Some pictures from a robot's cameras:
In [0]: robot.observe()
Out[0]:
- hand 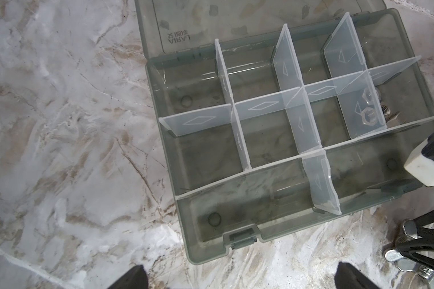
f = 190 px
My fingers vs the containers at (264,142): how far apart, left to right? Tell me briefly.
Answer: Close to 0.029m to the right.
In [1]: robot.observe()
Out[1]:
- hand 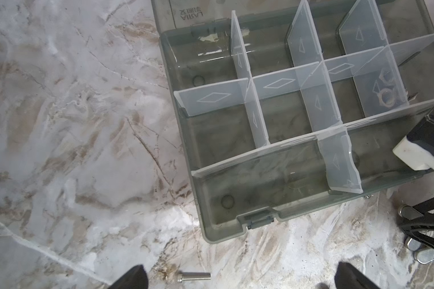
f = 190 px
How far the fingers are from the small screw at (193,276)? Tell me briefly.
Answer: Something like 0.142m.
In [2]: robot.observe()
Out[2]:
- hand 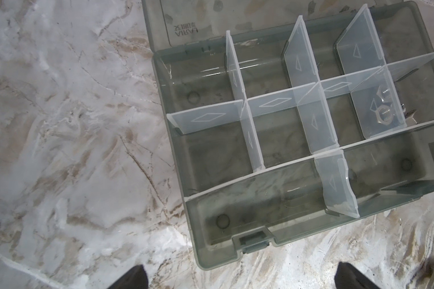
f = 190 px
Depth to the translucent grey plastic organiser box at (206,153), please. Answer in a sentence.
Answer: I'd say 0.227m.
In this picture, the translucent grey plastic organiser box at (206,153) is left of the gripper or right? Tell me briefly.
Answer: Looks like left.
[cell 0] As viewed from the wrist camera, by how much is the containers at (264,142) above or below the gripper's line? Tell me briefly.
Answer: About 0.003m up.
